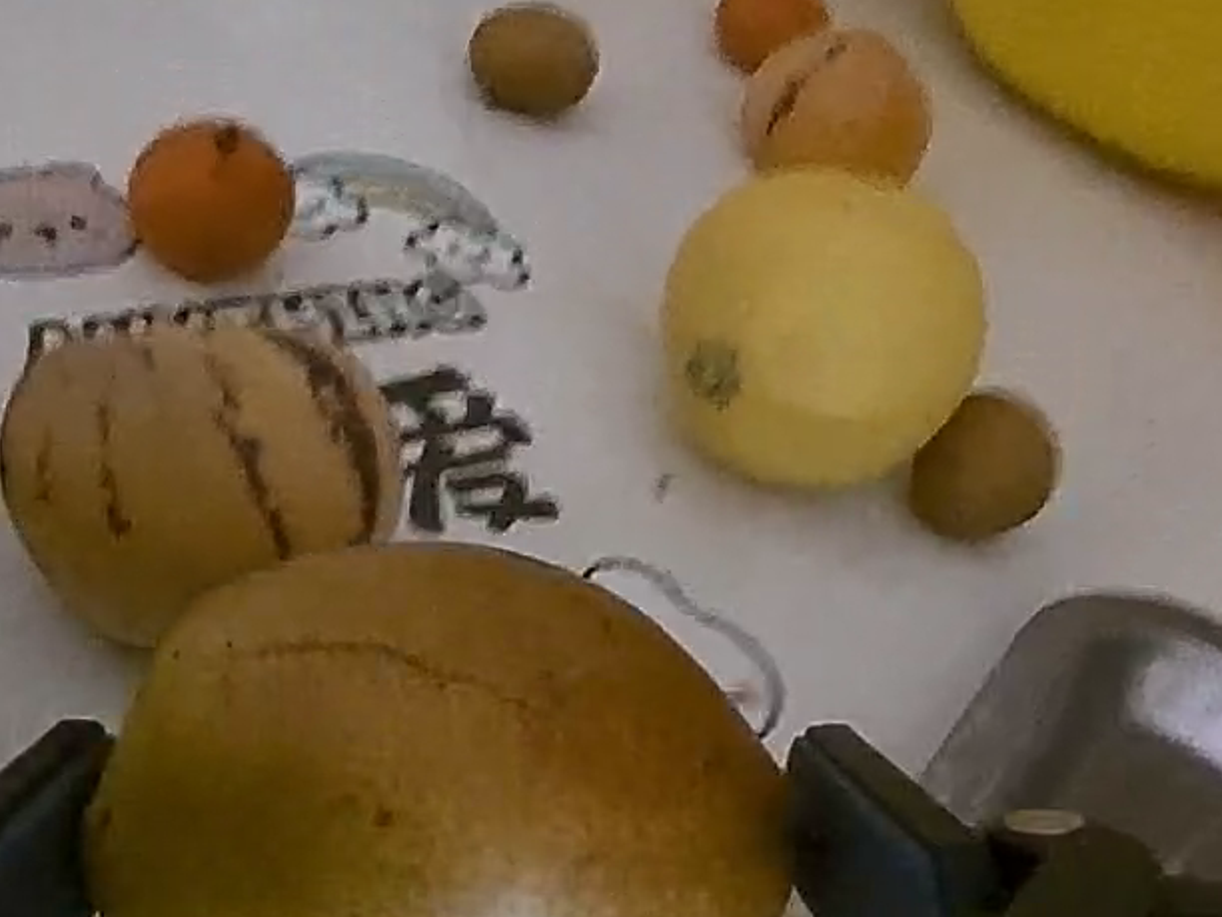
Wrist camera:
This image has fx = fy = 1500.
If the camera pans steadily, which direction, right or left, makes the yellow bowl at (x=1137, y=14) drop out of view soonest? left
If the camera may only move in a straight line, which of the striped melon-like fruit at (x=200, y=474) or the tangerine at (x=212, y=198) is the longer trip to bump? the tangerine
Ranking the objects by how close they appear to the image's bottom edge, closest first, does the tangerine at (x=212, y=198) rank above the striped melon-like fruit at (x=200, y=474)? no
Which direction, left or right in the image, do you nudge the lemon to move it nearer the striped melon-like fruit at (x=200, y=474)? left
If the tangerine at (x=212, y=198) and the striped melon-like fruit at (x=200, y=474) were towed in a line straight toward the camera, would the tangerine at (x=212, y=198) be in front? no
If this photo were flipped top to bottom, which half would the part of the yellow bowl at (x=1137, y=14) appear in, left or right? right
